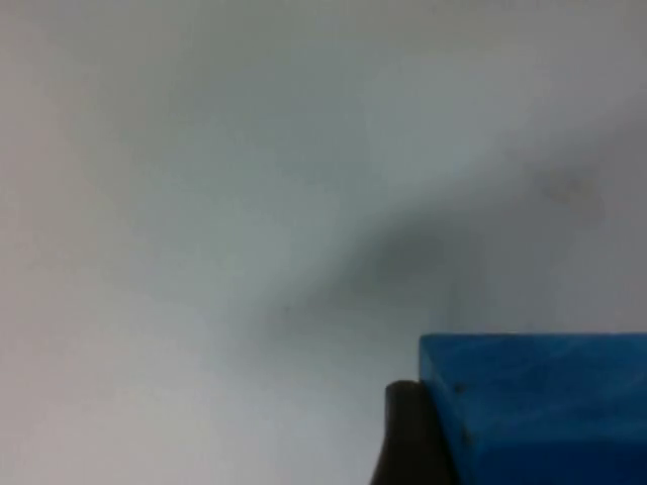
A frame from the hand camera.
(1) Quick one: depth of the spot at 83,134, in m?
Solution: 0.154 m
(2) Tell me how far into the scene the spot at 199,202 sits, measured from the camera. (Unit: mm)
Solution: 156 mm
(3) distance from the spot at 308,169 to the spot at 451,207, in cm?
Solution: 3.7 cm
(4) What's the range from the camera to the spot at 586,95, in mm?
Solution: 150 mm
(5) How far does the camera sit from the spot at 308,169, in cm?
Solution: 15.4 cm
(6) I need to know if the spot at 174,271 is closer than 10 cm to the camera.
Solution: no
